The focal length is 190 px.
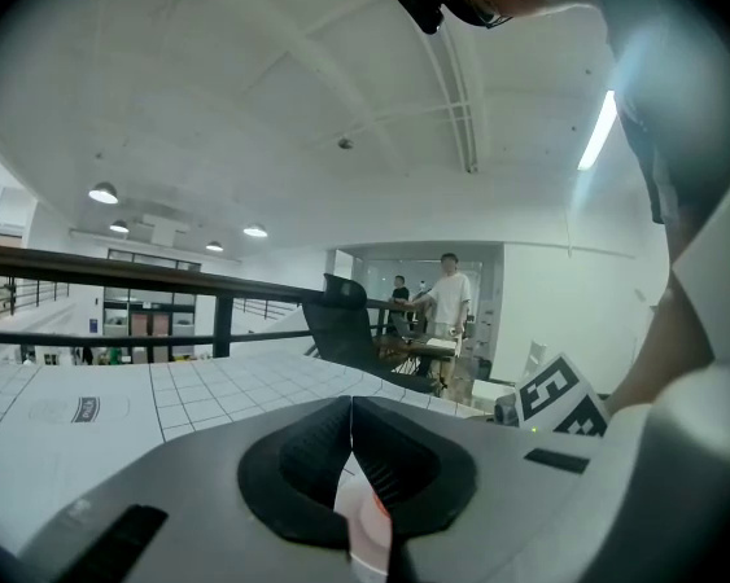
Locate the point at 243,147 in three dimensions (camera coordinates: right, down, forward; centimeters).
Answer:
(-201.5, -250.6, 254.3)

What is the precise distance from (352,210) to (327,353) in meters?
3.642

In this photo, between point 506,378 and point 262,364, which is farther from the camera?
point 506,378

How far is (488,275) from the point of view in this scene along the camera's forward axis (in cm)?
400.5

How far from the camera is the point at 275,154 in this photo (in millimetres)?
2888

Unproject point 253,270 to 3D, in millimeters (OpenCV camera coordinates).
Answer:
(-3309, -665, 5285)

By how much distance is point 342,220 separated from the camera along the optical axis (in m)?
4.003

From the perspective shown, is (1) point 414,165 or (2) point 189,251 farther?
(2) point 189,251

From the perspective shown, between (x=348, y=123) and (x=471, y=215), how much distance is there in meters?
2.362

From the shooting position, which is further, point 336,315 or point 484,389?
point 484,389

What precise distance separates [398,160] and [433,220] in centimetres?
123.5

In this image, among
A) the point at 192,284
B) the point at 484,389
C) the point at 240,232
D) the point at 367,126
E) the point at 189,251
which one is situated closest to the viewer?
the point at 192,284

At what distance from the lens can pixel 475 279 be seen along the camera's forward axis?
13.649ft

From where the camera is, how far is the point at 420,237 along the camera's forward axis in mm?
3294

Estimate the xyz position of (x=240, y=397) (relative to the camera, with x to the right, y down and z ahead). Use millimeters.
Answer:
(-265, 228, 340)

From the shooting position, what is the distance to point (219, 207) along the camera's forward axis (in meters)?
4.006

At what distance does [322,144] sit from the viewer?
9.067ft

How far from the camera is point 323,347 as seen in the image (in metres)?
0.835

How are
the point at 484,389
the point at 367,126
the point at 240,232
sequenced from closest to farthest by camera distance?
the point at 484,389
the point at 367,126
the point at 240,232

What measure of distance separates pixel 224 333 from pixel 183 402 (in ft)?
1.390

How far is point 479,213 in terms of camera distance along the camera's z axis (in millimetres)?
2850

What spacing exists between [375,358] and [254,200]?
4887 mm

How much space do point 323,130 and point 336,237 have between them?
2073 millimetres
